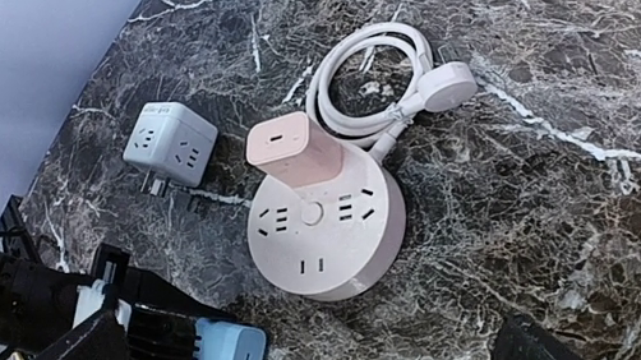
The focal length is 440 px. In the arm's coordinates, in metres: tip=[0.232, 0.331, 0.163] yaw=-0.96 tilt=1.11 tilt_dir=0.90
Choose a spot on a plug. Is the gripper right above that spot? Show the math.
Plug: at (173, 139)
Where the gripper would land: (456, 353)
Offset right in the picture ≈ -0.194 m
Offset up in the picture ≈ 0.170 m
Picture right, in the arm's axes = (cos(yaw), sin(yaw)) = (cos(-0.96), sin(-0.96)) = (0.574, -0.819)
Picture up, in the arm's axes = (-sin(yaw), cos(yaw)) = (0.819, 0.574)
Move = offset right × picture right + offset up × picture up = -0.194 × (0.574, -0.819) + 0.170 × (0.819, 0.574) = (0.028, 0.256) m
Goal = tip + move = (0.232, 0.331) + (0.028, 0.256) = (0.260, 0.587) m
Length of the move = √(0.028² + 0.256²) = 0.258 m
Lined up (within 0.02 m)? 0.258 ≥ 0.02, so no
